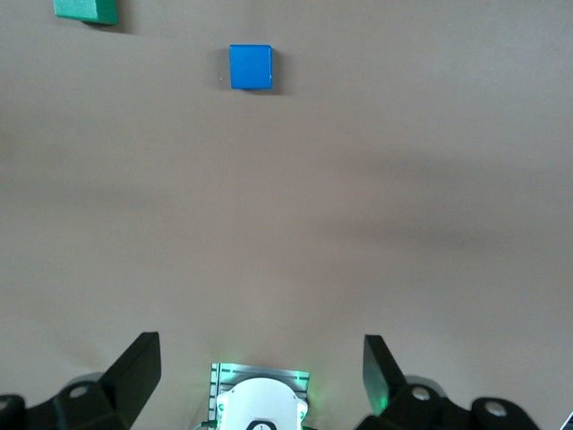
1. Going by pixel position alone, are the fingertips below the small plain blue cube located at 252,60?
yes
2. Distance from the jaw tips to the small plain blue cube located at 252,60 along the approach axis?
27.0 centimetres
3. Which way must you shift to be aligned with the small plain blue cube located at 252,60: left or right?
left
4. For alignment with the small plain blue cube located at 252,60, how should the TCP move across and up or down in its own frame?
3.0 centimetres left, 21.4 centimetres up
